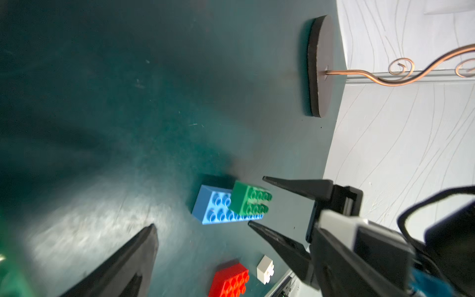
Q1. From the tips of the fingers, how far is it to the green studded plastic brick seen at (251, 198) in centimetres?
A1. 9.5 cm

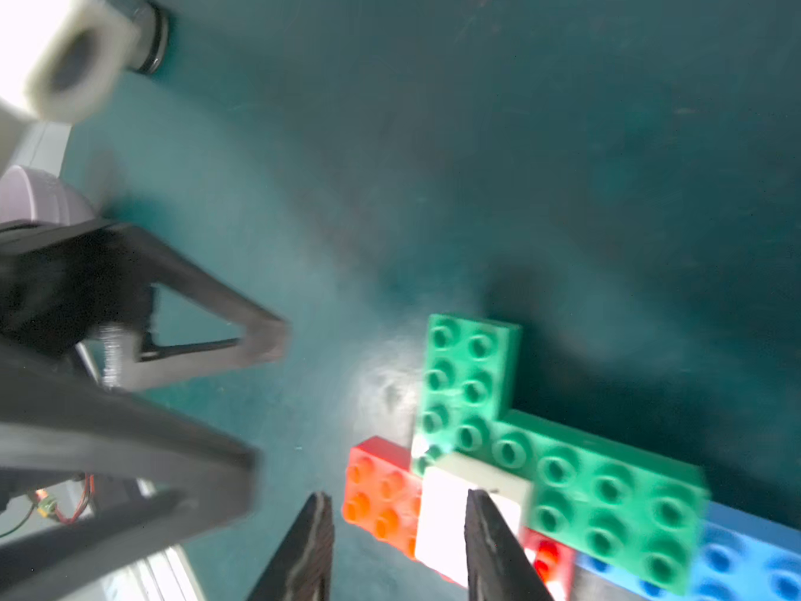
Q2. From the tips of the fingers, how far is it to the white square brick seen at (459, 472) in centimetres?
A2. 5.6 cm

